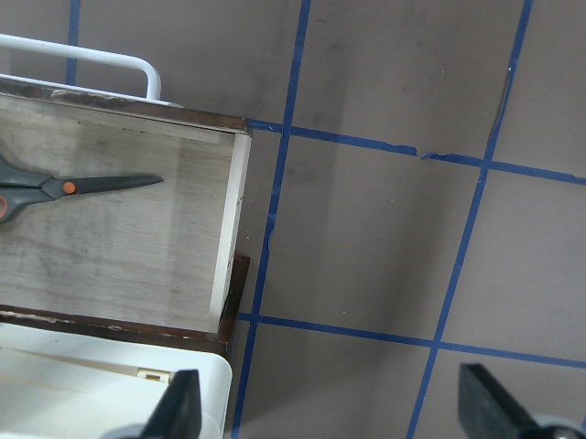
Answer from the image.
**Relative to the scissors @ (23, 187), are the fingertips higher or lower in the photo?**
lower

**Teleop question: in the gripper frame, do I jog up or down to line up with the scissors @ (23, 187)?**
up

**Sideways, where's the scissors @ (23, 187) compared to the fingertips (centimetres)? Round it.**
24 cm left

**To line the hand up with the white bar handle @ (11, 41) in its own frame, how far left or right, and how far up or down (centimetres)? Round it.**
23 cm left, 18 cm up

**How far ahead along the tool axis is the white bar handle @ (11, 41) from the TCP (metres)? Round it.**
0.18 m

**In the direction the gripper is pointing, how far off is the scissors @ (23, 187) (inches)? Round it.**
8 in

